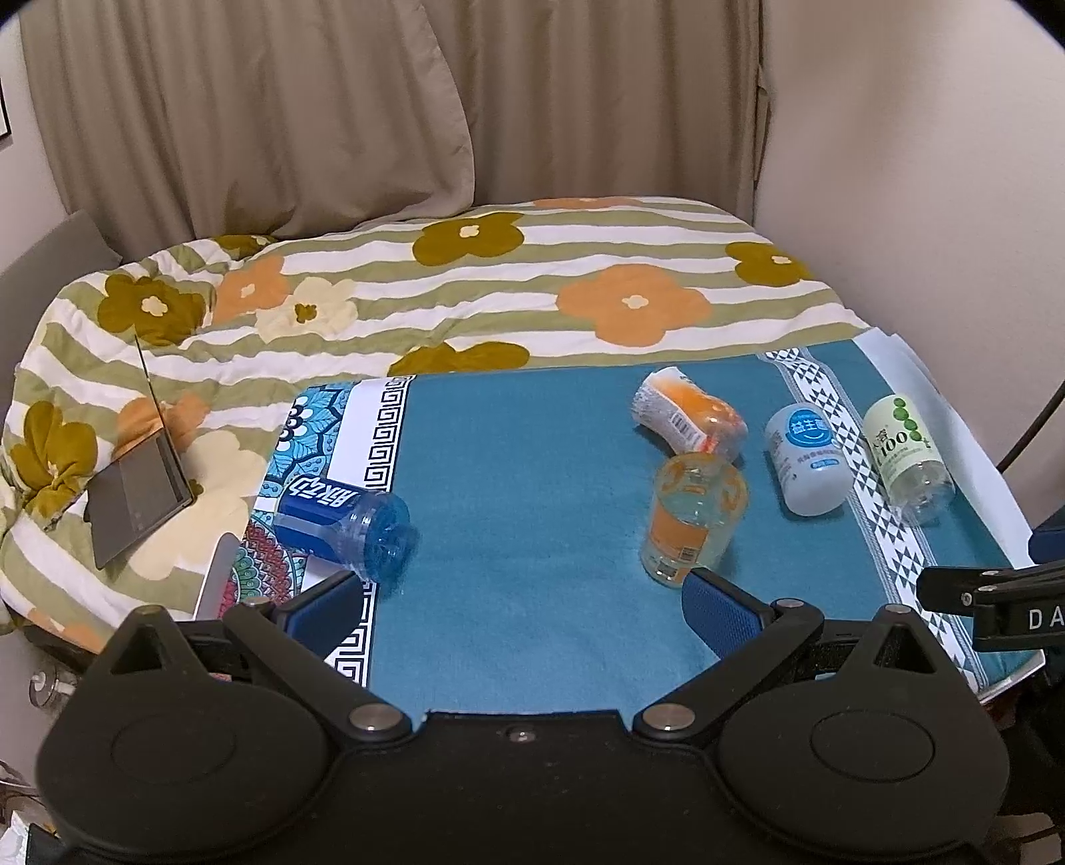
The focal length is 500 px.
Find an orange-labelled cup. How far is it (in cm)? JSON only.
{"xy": [689, 416], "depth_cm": 36.8}
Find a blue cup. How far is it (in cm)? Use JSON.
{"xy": [343, 526], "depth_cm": 31.2}
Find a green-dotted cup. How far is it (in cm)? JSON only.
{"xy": [909, 460], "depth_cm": 32.2}
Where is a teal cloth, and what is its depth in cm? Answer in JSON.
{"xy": [533, 506], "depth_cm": 38.9}
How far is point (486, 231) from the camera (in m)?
1.096
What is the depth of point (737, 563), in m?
0.340
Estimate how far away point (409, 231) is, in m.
1.147
